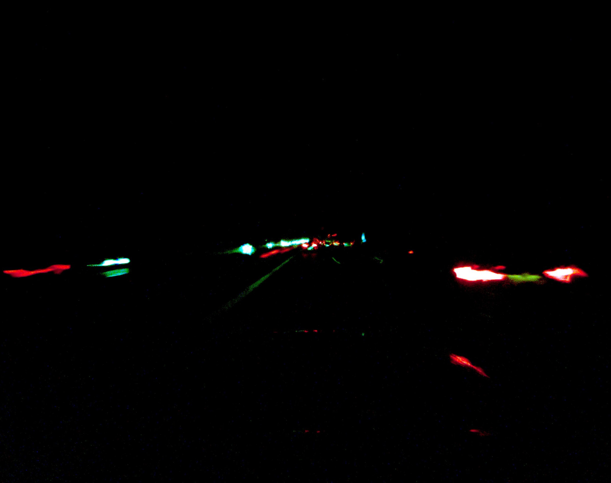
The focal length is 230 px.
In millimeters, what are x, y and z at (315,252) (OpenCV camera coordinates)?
(804, 1591, 29701)

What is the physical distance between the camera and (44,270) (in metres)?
13.4

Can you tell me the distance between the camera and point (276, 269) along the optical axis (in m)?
12.7

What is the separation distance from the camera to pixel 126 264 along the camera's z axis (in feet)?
80.3

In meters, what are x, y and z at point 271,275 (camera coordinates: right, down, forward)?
(-1.80, 1.63, 10.68)

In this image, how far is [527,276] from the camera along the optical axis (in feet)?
8.05

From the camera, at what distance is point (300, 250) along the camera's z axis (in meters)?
29.7

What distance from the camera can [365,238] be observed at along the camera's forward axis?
214ft

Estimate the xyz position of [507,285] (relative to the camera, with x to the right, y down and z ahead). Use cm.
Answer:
(221, 50, 256)

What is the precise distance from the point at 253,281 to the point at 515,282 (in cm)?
746

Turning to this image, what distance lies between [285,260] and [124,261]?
18.7m

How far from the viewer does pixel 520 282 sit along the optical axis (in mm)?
2463

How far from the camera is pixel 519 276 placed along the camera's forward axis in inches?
98.2

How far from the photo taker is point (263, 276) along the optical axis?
33.4 ft
